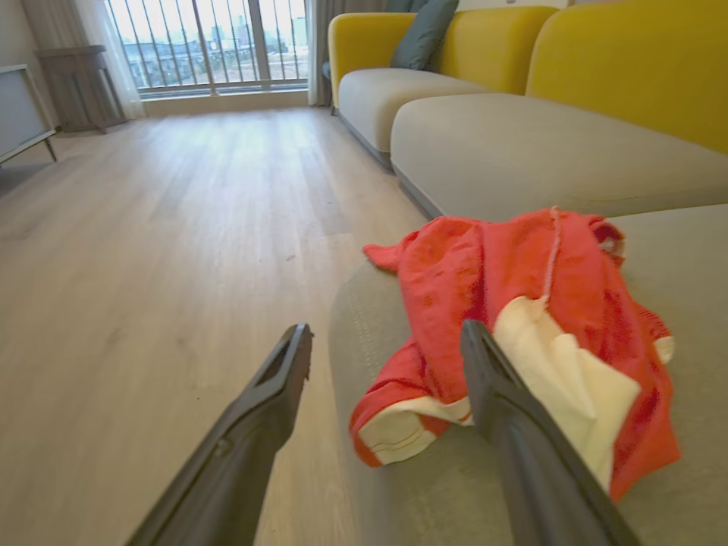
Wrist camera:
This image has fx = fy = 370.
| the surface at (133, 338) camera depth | 3.0 feet |
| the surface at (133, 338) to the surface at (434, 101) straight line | 4.1 feet |
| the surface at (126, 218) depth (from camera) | 5.1 feet |
